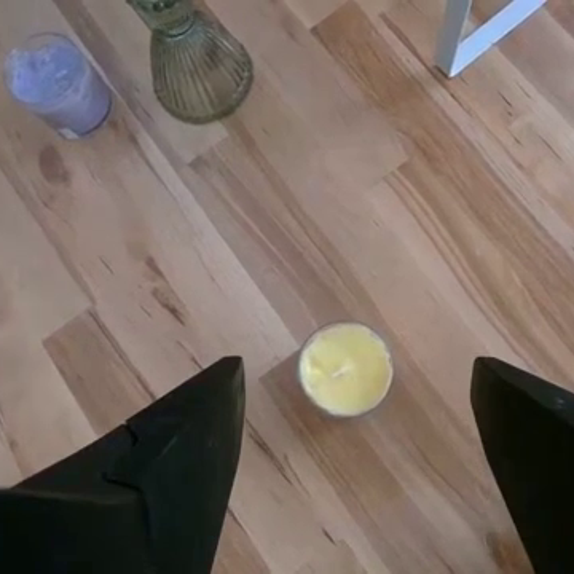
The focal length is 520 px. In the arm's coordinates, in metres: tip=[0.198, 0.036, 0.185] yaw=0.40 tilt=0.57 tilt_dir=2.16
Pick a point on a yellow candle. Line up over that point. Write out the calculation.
Yellow candle: pixel (346, 372)
Spot straight below the gripper: (378, 388)
Gap right in the picture ~ -0.017 m
Gap up in the picture ~ 0.008 m
Picture right, in the arm's axes = (cos(yaw), sin(yaw)) = (cos(0.40), sin(0.40)) = (0.921, 0.389)
Picture up, in the arm's axes = (-sin(yaw), cos(yaw)) = (-0.389, 0.921)
Move = gap right * picture right + gap up * picture up = -0.017 * (0.921, 0.389) + 0.008 * (-0.389, 0.921) = (-0.019, 0.001) m
Goal = tip + move = (0.198, 0.036) + (-0.019, 0.001) = (0.179, 0.037) m
Length of the move = sqrt((-0.019)**2 + 0.001**2) = 0.019 m
Lined up to begin with (within 0.02 m)? 0.019 < 0.02, so yes
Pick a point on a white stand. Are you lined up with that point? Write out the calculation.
White stand: pixel (453, 48)
Spot straight below the gripper: (378, 388)
Gap right in the picture ~ 0.050 m
Gap up in the picture ~ 0.205 m
Picture right, in the arm's axes = (cos(yaw), sin(yaw)) = (cos(0.40), sin(0.40)) = (0.921, 0.389)
Picture up, in the arm's axes = (-sin(yaw), cos(yaw)) = (-0.389, 0.921)
Move = gap right * picture right + gap up * picture up = 0.050 * (0.921, 0.389) + 0.205 * (-0.389, 0.921) = (-0.034, 0.208) m
Goal = tip + move = (0.198, 0.036) + (-0.034, 0.208) = (0.164, 0.244) m
Length of the move = sqrt((-0.034)**2 + 0.208**2) = 0.211 m
Lined up (within 0.02 m)? 0.211 >= 0.02, so no
